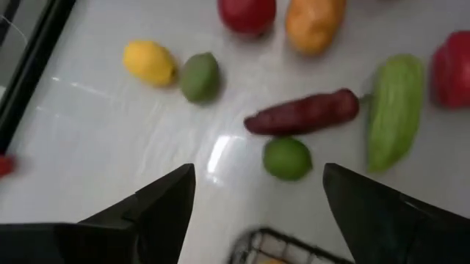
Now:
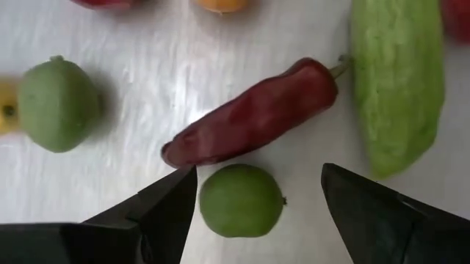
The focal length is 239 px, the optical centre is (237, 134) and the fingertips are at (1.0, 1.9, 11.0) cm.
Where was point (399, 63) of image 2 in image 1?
[396, 103]
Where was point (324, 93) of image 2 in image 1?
[351, 109]
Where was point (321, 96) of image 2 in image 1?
[349, 110]
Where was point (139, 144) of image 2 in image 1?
[231, 112]
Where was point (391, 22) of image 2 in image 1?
[396, 81]
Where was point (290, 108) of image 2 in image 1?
[329, 112]
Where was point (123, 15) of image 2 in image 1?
[244, 42]
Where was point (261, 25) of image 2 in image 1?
[324, 64]
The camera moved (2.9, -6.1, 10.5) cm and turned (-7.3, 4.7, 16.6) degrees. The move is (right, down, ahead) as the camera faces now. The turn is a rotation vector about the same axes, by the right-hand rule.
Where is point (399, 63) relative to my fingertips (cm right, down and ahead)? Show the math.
Match in image 1: (396, 103)
Lens distortion: small
With the camera's turn undone = (396, 103) rotated by (7.3, -4.7, -16.6) degrees = (355, 33)
Parallax in x = 355 − 399 = -44 px
Pixels from centre = 355 − 237 = 118 px
Depth = (focal length × move right − pixels from centre × move ahead) / parallax = (239 × 2.9 − 118 × 10.5) / (-44) = (693.1 − 1239) / (-44) = -545.9 / (-44) = 12.4 cm
Right of the camera ≈ 8.6 cm
Down from the camera ≈ -3.7 cm
Offset = (right, down, depth) − fingertips = (8.6, -3.7, 12.4) − (1.0, 1.9, 11.0) = (7.6, -5.6, 1.4) cm
Between the fingers? no
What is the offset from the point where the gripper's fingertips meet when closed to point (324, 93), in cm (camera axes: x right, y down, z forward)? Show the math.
Match in image 1: (351, 109)
Lens distortion: small
With the camera's turn undone = (351, 109) rotated by (7.3, -4.7, -16.6) degrees = (315, 50)
Parallax in y = 50 − 93 = -43 px
Pixels from centre = 50 − 134 = -84 px
Depth = (focal length × move down − pixels from centre × move ahead) / parallax = (239 × (-6.1) − (-84) × 10.5) / (-43) = (-1457.9 − (-882)) / (-43) = -575.9 / (-43) = 13.4 cm
Right of the camera = (x − centre x) × depth / focal length = (324 − 237) × 13.4 / 239 = 4.9 cm
Down from the camera = (y − centre y) × depth / focal length = (93 − 134) × 13.4 / 239 = -2.3 cm
Offset = (right, down, depth) − fingertips = (4.9, -2.3, 13.4) − (1.0, 1.9, 11.0) = (3.9, -4.2, 2.4) cm
Between the fingers? no
